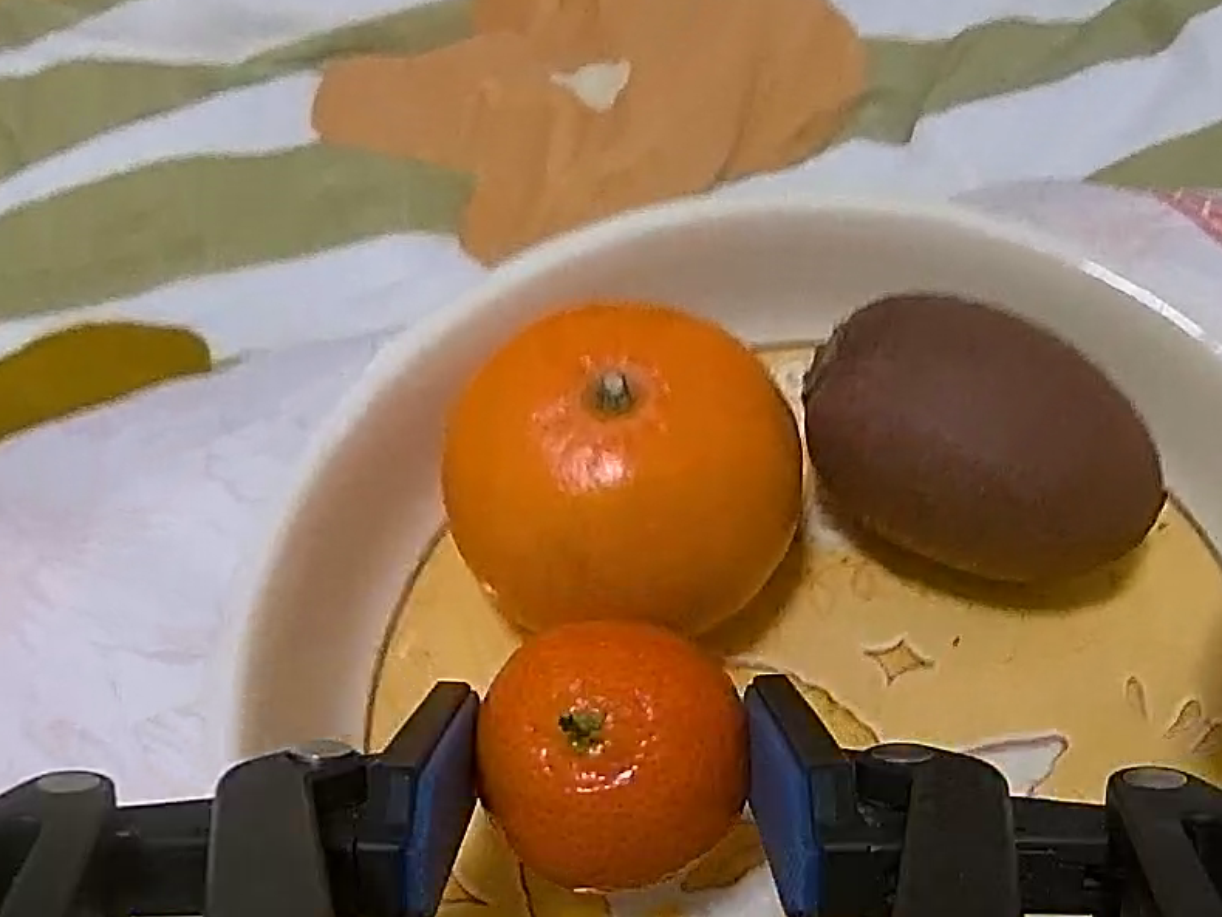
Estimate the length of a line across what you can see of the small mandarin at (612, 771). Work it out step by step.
Physical span: about 3.4 cm
Edges: (612, 622), (612, 893)
Span in the image = 893 - 622 = 271 px
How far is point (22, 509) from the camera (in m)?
0.225
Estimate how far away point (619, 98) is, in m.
0.553
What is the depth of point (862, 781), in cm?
11.1
